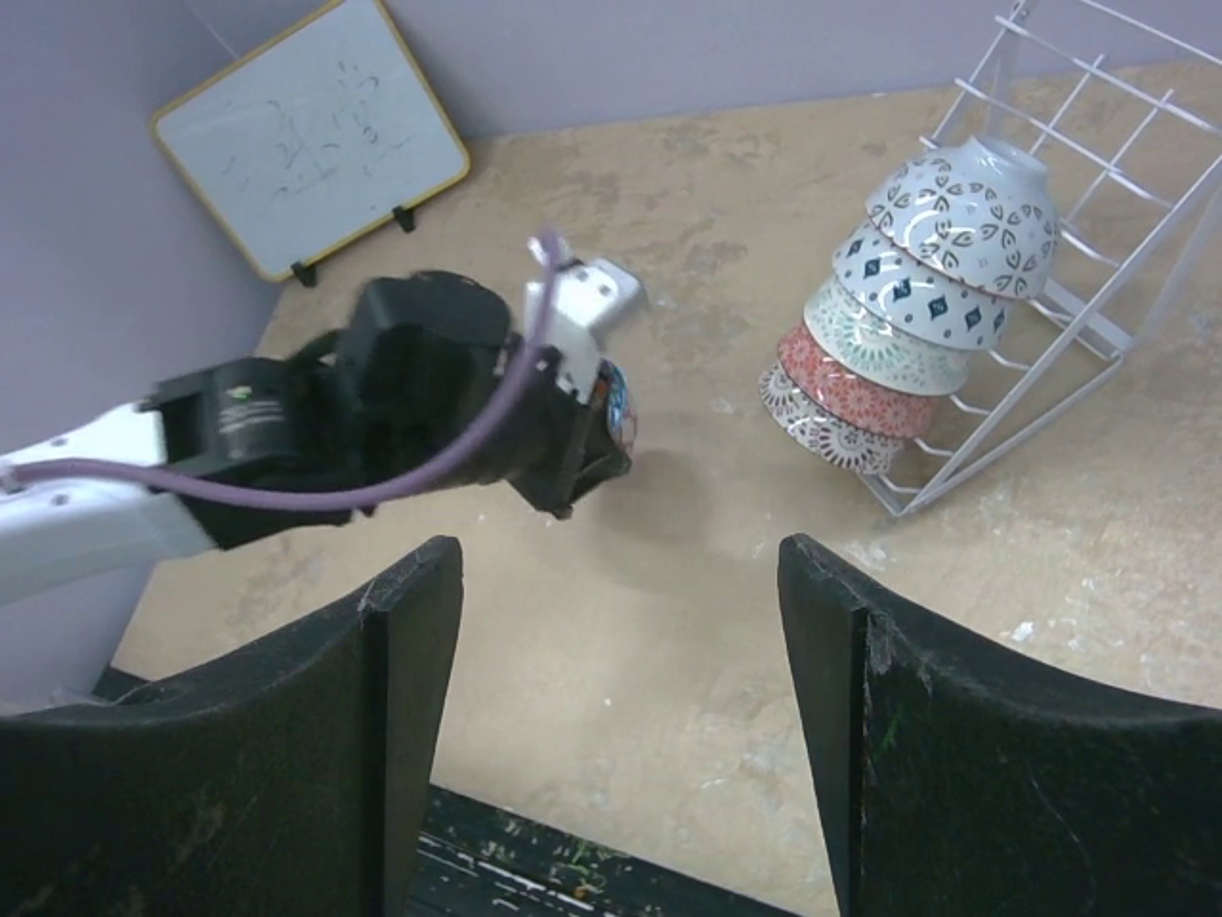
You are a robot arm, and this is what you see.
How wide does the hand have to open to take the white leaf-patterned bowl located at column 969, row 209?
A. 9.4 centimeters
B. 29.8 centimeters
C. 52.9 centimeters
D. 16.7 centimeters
A
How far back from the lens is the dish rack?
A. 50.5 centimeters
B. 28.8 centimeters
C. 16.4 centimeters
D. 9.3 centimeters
A
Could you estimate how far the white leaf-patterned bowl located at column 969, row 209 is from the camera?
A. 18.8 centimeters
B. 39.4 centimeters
B
